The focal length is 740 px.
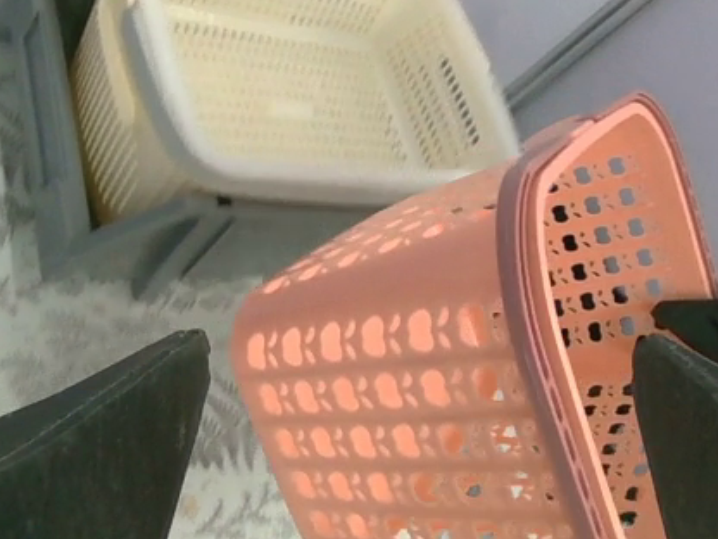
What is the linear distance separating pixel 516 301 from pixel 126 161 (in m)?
0.424

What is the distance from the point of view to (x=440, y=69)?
77.0cm

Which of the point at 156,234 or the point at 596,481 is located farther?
the point at 156,234

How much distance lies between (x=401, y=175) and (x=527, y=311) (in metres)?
0.382

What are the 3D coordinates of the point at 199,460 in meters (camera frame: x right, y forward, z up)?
(-0.129, 0.630, -0.157)

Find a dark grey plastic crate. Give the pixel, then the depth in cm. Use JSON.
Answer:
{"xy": [50, 152], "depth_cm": 59.0}

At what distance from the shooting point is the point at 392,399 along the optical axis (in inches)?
11.81

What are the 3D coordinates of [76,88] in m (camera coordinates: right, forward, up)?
(-0.241, 0.658, 0.156)

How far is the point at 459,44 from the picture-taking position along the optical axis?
0.759 metres

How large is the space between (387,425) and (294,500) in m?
0.088

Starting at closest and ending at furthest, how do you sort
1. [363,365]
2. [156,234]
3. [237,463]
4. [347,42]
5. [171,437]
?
[171,437]
[363,365]
[156,234]
[237,463]
[347,42]

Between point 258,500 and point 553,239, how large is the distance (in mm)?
339

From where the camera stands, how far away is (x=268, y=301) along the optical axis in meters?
0.349

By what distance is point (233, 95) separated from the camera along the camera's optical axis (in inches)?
26.97

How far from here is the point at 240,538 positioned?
0.622 metres

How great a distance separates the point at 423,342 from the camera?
0.924 ft

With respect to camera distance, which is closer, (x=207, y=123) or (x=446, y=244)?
(x=446, y=244)

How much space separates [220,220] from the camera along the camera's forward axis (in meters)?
0.563
